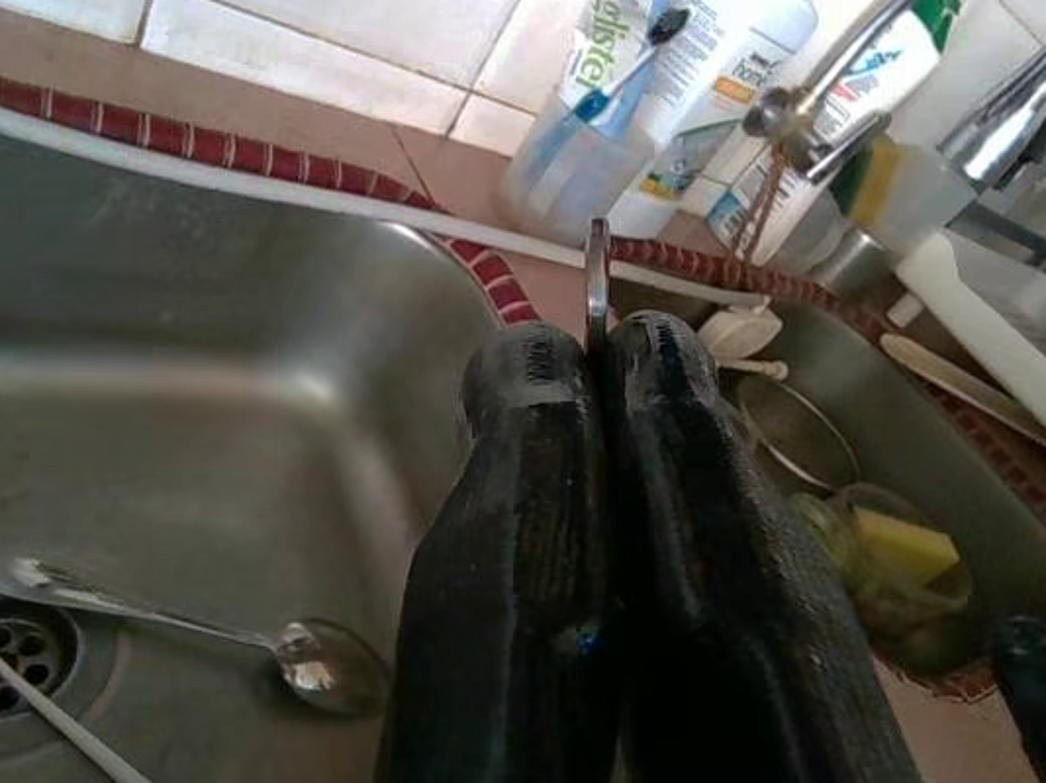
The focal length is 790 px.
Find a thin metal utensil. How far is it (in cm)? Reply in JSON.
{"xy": [73, 729], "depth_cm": 30.2}
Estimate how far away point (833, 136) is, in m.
0.593
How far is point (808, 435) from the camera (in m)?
0.709
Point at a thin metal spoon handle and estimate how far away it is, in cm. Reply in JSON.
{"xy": [26, 578], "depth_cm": 33.2}
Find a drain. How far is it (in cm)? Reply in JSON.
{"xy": [30, 637], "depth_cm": 31.9}
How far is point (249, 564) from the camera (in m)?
0.387
